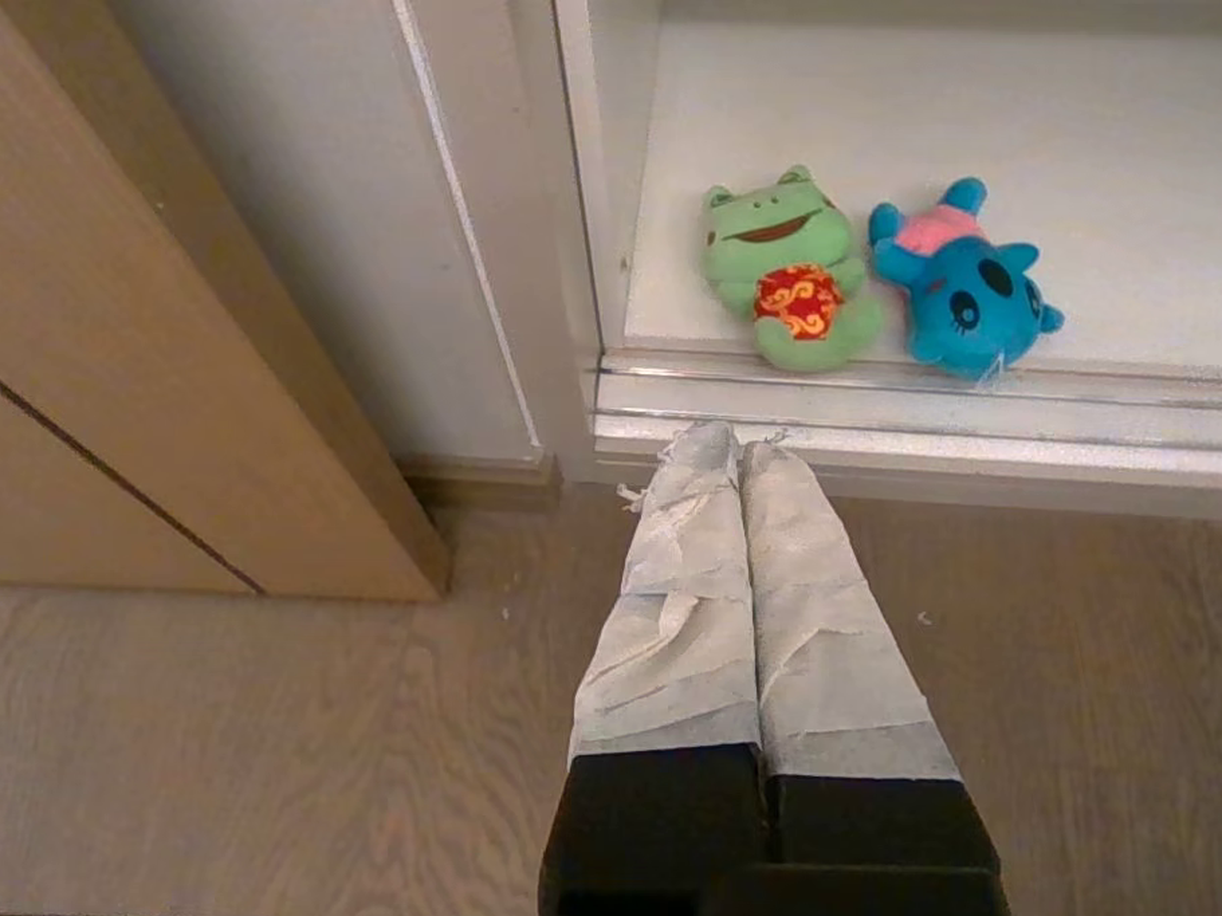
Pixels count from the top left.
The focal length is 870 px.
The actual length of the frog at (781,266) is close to 16.6 cm.
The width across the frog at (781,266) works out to 11.7 cm.
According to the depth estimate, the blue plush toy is 68.0 cm from the camera.
